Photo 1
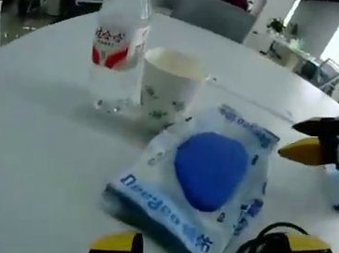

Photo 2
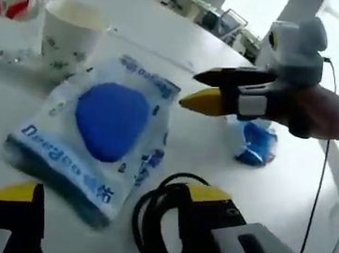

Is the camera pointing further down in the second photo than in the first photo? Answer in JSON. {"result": "yes"}
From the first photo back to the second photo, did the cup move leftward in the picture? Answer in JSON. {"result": "yes"}
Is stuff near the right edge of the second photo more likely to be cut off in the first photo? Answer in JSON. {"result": "yes"}
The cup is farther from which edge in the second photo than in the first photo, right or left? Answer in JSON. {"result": "right"}
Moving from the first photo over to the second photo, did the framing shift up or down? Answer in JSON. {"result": "down"}
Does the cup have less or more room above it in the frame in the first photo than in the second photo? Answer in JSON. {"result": "more"}
